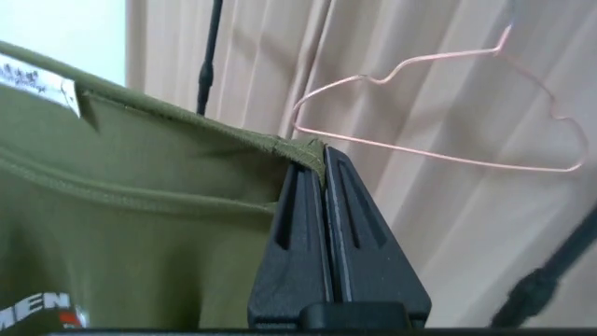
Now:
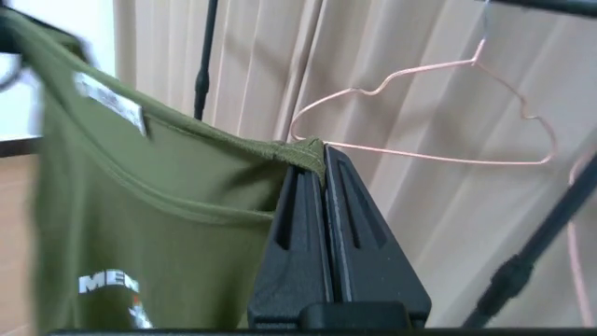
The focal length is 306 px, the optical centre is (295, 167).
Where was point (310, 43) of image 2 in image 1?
[318, 35]
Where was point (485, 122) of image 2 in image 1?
[505, 123]
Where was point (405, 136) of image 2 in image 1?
[416, 136]
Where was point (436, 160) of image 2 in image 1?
[449, 162]
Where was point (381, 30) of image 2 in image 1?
[394, 21]
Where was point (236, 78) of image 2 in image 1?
[242, 73]
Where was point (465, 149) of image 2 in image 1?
[481, 152]
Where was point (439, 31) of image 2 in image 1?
[457, 23]
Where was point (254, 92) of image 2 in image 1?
[259, 87]
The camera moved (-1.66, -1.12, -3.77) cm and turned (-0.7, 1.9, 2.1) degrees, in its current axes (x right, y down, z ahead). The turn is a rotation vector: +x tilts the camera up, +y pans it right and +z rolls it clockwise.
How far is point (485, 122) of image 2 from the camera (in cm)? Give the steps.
Same point in image 1: (505, 123)
Lens distortion: small
With the camera's turn undone = (505, 123) rotated by (0.7, -1.9, -2.1) degrees = (489, 113)
Parallax in y = 113 - 122 = -9 px, too small to triangulate
Depth by eye ≈ 57.8 cm
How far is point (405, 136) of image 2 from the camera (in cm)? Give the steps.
Same point in image 1: (416, 136)
Lens distortion: small
With the camera's turn undone = (416, 136) rotated by (0.7, -1.9, -2.1) degrees = (403, 128)
Parallax in y = 128 - 136 = -8 px, too small to triangulate
Depth by eye ≈ 71.2 cm
